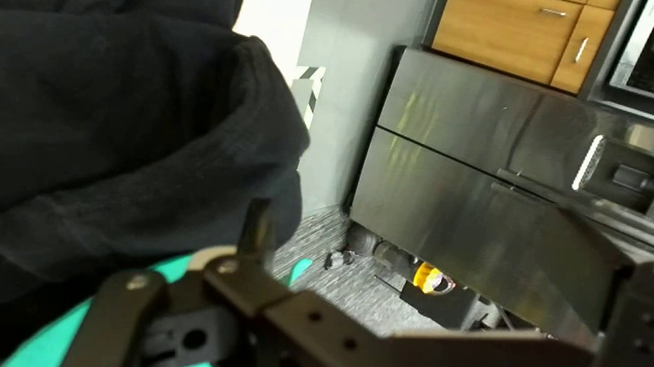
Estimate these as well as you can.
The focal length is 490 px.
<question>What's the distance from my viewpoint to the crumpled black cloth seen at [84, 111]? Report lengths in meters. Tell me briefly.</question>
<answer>It's 0.193 m away.</answer>
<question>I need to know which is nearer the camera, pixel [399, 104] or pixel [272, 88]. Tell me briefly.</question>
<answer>I'd say pixel [272, 88].</answer>
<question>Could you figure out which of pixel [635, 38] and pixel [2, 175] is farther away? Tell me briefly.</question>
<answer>I think pixel [635, 38].</answer>
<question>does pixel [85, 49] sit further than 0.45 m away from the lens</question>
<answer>No</answer>
